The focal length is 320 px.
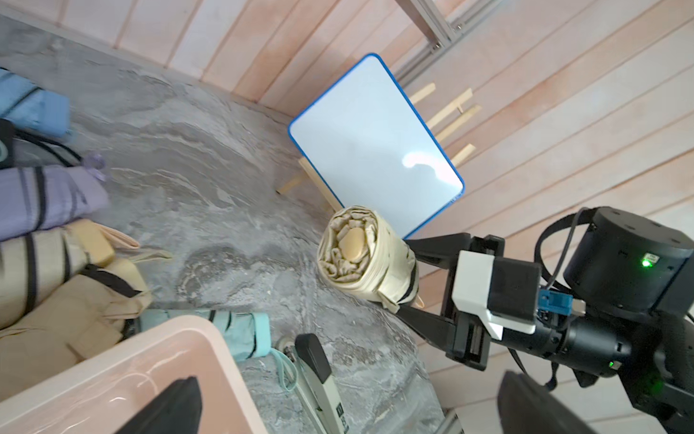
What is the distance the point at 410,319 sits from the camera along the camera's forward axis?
25.8cm

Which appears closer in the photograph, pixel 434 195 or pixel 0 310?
pixel 0 310

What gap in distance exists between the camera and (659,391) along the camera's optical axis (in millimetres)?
222

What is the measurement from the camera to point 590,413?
60.3cm

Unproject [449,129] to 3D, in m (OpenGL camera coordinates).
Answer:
(0.184, 0.147, -0.567)

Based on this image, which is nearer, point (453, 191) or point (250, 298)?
point (250, 298)

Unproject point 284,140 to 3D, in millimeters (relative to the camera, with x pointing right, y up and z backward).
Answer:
(-137, 157, -695)

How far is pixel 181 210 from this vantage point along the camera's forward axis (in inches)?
17.63

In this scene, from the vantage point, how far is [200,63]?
0.57 meters

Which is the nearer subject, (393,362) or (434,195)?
(434,195)

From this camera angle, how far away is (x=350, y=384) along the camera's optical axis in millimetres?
539

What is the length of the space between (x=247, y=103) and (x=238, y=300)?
1.271 feet

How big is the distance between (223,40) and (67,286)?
0.44 meters

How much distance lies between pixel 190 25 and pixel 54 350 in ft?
1.53

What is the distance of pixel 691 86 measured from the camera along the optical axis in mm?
523

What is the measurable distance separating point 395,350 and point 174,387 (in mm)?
638

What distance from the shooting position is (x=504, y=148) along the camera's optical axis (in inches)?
26.99

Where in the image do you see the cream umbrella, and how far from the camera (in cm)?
(356, 252), 21.9 cm
